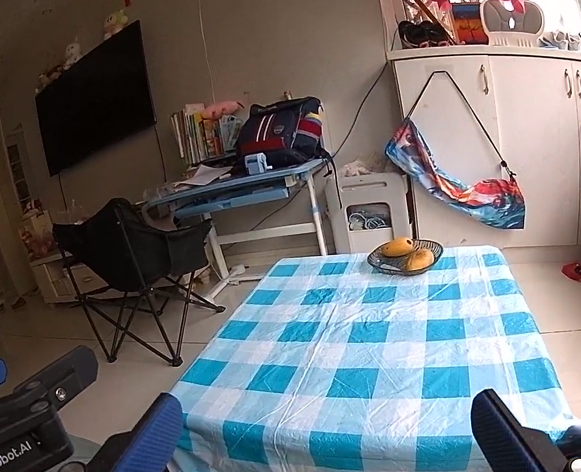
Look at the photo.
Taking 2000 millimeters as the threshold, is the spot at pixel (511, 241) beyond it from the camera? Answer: no
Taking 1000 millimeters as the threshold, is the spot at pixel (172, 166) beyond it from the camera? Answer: yes
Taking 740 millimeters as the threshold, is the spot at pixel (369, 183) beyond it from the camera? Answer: yes
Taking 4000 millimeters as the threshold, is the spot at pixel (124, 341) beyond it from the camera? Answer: no
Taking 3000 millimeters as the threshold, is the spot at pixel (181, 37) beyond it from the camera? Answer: no
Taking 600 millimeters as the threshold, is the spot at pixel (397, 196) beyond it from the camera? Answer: yes
